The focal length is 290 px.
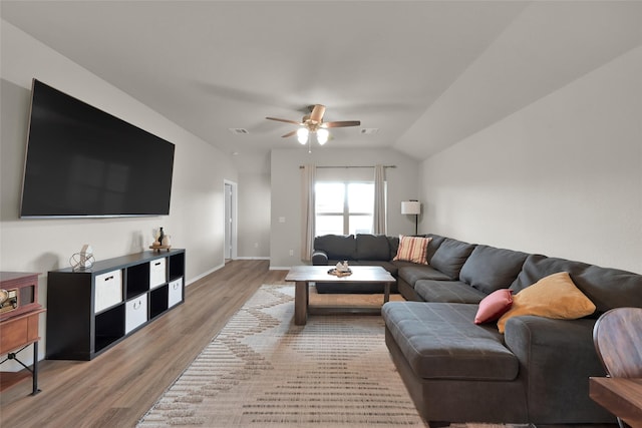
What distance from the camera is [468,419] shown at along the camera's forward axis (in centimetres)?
165

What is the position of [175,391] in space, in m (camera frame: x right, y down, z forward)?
(-1.01, 1.23, 2.03)

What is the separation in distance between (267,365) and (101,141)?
258 centimetres

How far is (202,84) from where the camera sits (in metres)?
3.12

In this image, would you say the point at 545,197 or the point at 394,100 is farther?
the point at 394,100

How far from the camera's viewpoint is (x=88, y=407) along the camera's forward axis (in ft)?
6.12

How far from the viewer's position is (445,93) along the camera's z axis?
3348mm

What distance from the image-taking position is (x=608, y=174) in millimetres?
2131

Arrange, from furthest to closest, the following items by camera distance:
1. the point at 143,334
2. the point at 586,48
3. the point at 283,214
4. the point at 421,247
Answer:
the point at 283,214, the point at 421,247, the point at 143,334, the point at 586,48

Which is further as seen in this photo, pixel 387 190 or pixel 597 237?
pixel 387 190

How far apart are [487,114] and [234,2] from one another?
2.96m

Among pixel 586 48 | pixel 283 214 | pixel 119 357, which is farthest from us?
pixel 283 214

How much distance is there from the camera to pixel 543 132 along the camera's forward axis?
2779 mm

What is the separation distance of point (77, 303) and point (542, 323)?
11.0 feet

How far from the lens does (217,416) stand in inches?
70.6

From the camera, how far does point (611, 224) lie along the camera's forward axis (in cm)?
209

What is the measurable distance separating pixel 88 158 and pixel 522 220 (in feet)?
14.1

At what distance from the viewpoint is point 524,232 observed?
305 cm

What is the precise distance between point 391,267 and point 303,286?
5.75 feet

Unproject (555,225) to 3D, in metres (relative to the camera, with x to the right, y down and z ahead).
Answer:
(2.10, 0.10, 2.63)

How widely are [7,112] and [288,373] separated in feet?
9.28

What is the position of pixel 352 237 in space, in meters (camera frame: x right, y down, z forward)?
(0.57, 0.42, 5.29)
